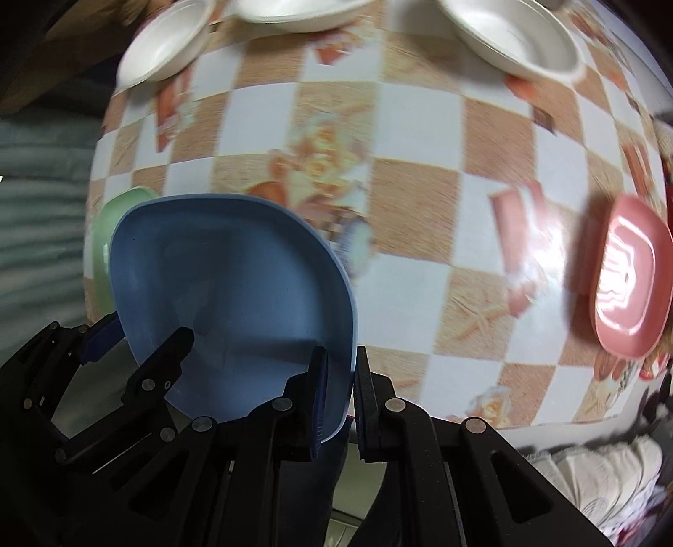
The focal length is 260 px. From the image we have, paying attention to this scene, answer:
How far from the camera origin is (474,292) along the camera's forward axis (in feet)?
0.45

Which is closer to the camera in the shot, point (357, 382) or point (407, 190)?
point (357, 382)

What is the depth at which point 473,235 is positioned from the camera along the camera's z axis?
13.2cm

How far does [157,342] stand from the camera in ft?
0.43

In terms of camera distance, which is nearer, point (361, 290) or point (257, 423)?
point (257, 423)

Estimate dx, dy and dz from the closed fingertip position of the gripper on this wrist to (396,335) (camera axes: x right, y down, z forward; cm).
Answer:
(3.3, -0.8, 2.1)

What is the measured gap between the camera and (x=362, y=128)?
0.13 metres

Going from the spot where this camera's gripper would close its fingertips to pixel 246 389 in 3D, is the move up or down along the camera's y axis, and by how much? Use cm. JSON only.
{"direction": "down", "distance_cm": 2.3}

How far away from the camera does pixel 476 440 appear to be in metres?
0.06

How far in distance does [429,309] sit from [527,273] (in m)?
0.07

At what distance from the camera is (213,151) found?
0.15 metres

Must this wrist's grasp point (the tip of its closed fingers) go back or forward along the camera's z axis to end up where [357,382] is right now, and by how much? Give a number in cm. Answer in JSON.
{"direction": "back", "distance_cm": 3.4}

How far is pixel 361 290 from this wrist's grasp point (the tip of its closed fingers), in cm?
4.2

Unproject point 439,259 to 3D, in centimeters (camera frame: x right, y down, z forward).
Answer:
(5.7, -1.6, 13.8)

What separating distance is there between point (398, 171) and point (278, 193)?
7.2 centimetres

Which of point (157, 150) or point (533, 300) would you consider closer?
point (533, 300)

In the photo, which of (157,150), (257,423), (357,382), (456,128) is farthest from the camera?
(157,150)

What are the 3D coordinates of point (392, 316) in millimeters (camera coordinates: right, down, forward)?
(31, 17, 149)

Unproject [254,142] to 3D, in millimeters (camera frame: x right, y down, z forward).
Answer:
(-54, -92, 142)

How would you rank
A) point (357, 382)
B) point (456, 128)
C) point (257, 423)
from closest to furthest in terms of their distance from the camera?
point (257, 423), point (357, 382), point (456, 128)

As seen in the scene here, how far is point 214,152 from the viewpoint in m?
0.15

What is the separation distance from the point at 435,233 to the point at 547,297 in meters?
0.09

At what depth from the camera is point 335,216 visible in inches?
5.64

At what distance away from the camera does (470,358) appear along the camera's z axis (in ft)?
0.47

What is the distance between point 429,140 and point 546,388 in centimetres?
18.7

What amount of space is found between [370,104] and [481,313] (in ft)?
0.47

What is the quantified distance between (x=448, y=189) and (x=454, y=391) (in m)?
0.13
